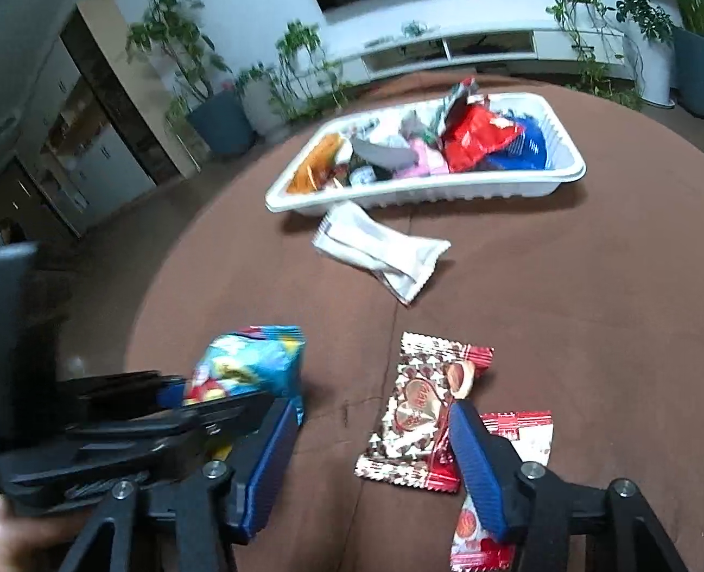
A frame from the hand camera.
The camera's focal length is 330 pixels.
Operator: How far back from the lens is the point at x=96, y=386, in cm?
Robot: 13cm
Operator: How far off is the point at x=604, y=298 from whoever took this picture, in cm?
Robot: 15cm
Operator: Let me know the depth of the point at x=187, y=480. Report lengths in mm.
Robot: 64mm
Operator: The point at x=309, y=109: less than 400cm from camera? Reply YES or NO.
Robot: YES
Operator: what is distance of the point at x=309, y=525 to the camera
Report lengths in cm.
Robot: 13cm
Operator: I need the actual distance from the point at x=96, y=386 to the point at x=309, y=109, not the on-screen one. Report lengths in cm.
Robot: 234cm
